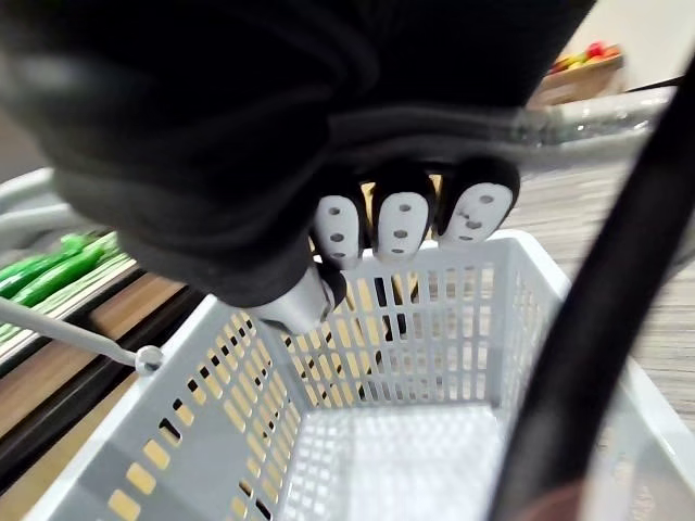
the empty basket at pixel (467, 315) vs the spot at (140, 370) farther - The empty basket at pixel (467, 315).
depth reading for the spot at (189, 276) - 73 mm.
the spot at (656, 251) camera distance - 61 mm.
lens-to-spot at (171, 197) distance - 55 mm.
